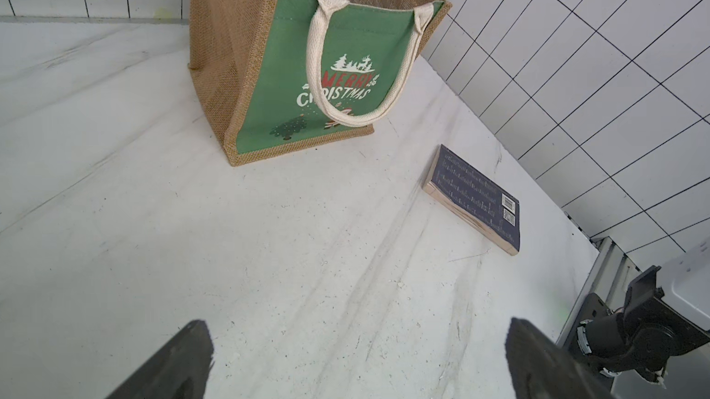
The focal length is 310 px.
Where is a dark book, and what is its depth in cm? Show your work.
Pixel: (467, 192)
Endpoints: (431, 165), (519, 231)
Span in pixels = √((519 − 431)² + (231 − 165)²) = 110 px
True span ≈ 18.6 cm
Distance = focal length × true span / span in pixels = 310 × 18.6 / 110 = 52.4 cm
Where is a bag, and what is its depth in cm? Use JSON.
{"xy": [279, 40], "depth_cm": 28.5}
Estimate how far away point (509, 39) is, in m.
0.73
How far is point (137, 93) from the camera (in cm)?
40.0
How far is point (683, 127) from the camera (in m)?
0.55
